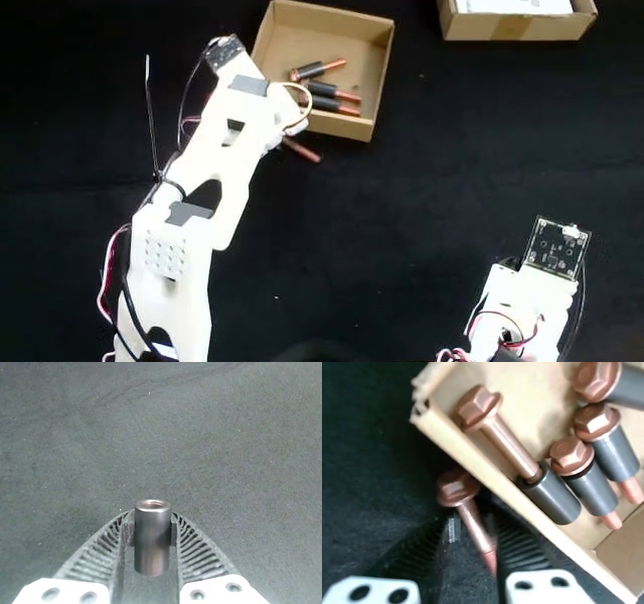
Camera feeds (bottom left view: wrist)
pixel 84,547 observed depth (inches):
3.7
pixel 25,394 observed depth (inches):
7.8
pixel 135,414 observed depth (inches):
8.3
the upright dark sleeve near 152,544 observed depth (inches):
4.6
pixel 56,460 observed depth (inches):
7.1
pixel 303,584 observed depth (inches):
7.0
